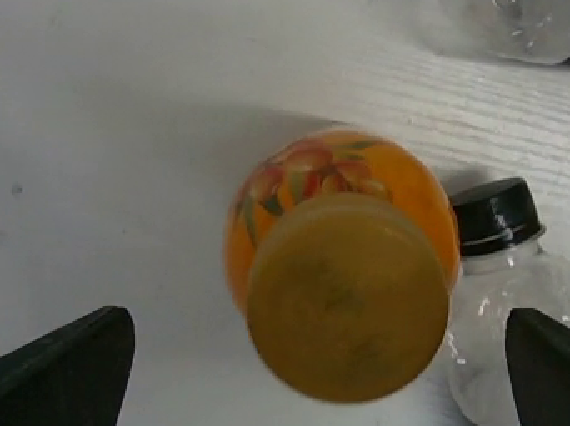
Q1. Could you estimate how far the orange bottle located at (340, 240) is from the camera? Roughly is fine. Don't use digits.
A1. four inches

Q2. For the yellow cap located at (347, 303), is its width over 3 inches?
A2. no

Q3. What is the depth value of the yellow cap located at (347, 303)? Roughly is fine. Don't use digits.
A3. five inches

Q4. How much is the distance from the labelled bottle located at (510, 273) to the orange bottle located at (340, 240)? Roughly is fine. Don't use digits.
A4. four inches

